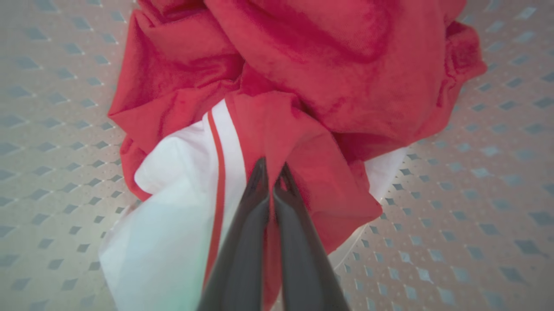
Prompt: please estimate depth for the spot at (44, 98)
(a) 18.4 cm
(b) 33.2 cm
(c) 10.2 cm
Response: c

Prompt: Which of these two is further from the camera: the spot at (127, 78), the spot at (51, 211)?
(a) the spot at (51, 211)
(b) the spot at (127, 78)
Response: b

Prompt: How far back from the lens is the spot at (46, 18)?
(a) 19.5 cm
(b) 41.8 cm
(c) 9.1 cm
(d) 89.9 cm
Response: c

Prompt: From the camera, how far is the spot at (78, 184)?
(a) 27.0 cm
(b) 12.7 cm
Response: b

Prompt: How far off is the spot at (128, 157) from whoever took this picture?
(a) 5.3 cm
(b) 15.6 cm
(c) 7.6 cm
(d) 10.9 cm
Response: b

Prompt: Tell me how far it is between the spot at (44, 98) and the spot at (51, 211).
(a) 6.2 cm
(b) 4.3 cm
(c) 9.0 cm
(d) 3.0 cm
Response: a

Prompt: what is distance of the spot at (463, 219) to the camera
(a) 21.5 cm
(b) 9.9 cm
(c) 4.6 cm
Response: b

